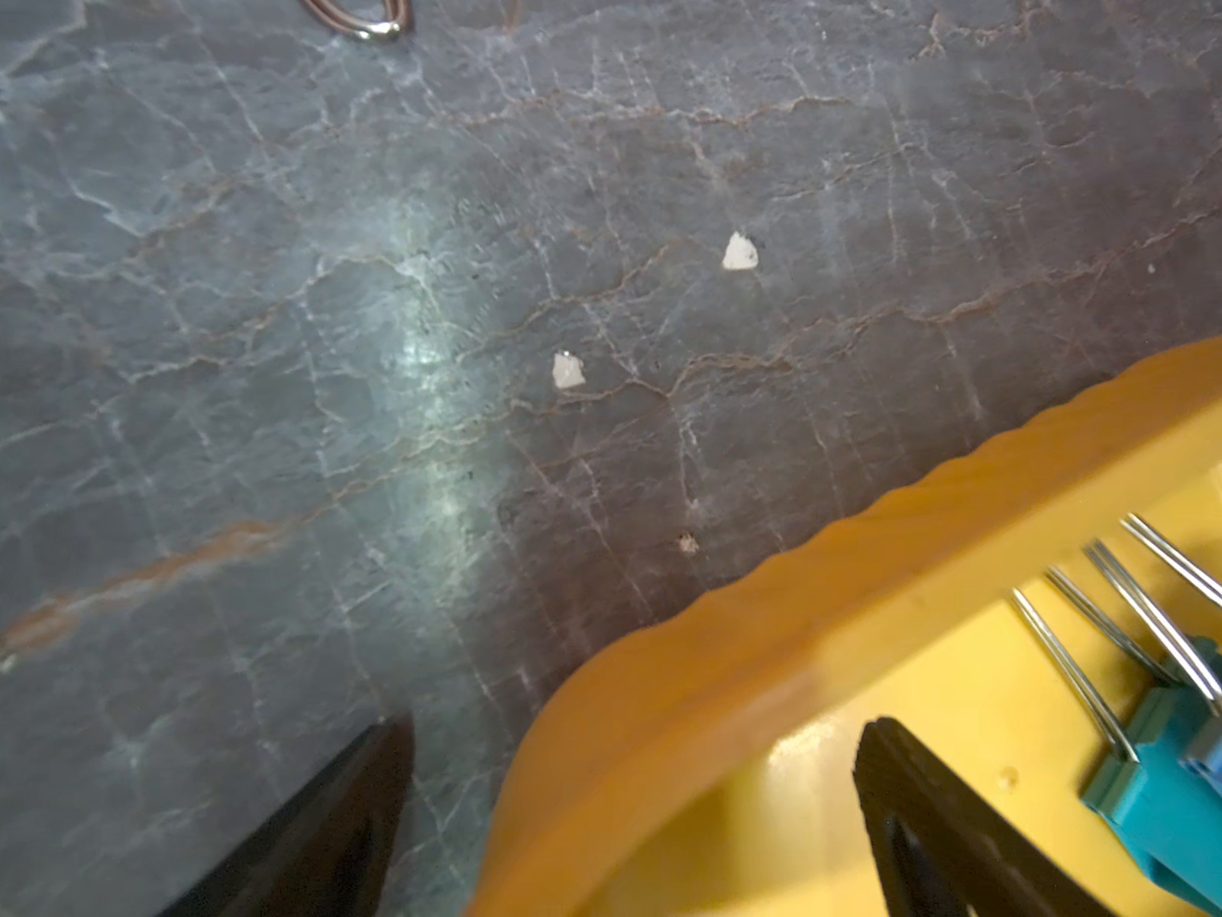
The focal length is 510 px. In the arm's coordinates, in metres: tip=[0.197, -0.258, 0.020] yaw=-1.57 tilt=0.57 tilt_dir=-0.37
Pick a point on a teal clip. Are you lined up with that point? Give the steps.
Teal clip: at (1172, 809)
Spot straight below the gripper: (618, 713)
Error right in the image: about 0.132 m
Error up in the image: about -0.028 m
Image right, in the arm's axes = (cos(yaw), sin(yaw)) = (cos(-1.57), sin(-1.57)) = (0.001, -1.000)
Image up, in the arm's axes = (-sin(yaw), cos(yaw)) = (1.000, 0.001)
Move = error right * image right + error up * image up = 0.132 * (0.001, -1.000) + (-0.028) * (1.000, 0.001) = (-0.028, -0.132) m
Target = tip + move = (0.197, -0.258) + (-0.028, -0.132) = (0.169, -0.390) m
Length of the move = sqrt((-0.028)^2 + (-0.132)^2) = 0.135 m
Lined up (within 0.02 m)? 0.135 >= 0.02, so no
